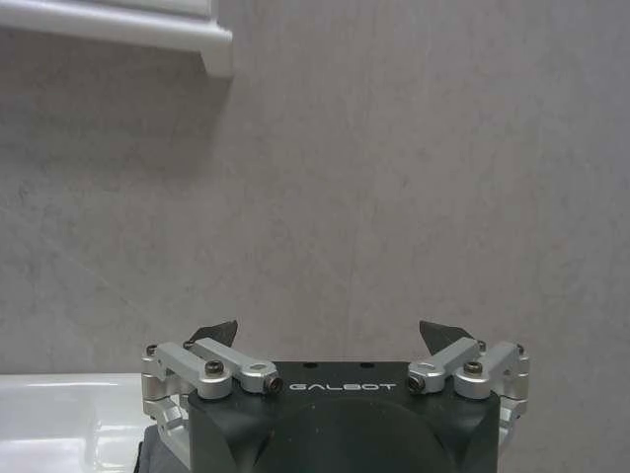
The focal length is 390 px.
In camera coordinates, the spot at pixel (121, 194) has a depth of 45 centimeters.
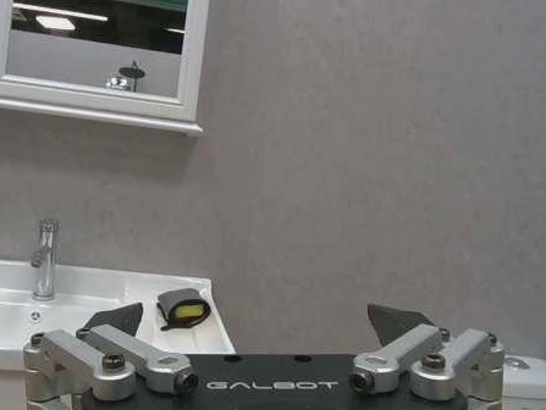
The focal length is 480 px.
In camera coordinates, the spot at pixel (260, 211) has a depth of 128 centimeters.
